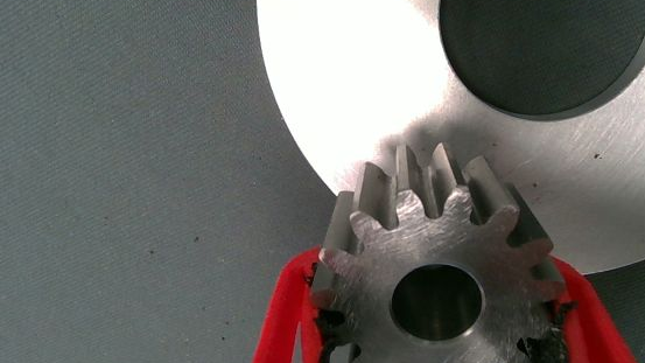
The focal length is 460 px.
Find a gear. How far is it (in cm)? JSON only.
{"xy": [449, 260], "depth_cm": 7.3}
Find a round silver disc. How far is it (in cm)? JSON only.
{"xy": [625, 176], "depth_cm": 11.3}
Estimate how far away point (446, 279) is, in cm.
8.2
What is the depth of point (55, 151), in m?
0.128
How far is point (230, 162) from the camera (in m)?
0.125
